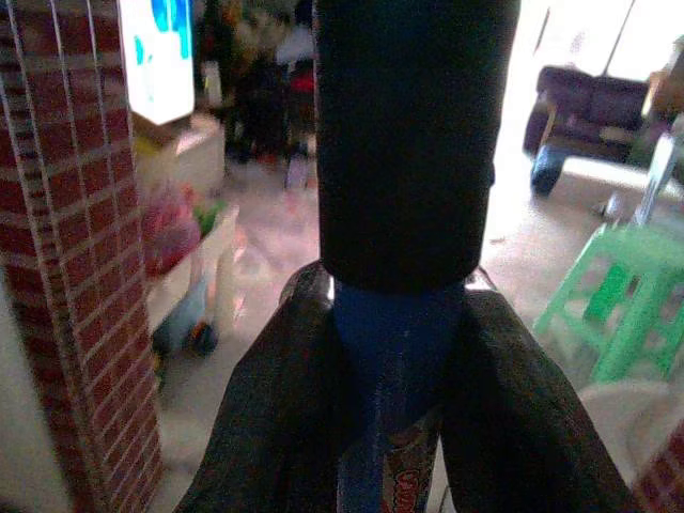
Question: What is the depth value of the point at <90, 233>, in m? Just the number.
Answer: 0.506

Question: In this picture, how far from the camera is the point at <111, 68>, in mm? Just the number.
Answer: 489

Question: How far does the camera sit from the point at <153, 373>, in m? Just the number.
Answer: 0.767

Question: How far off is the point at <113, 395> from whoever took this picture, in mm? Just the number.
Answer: 637

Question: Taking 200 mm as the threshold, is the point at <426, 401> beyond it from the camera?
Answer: Nope

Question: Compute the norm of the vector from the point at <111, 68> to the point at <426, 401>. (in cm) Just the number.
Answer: 54.8

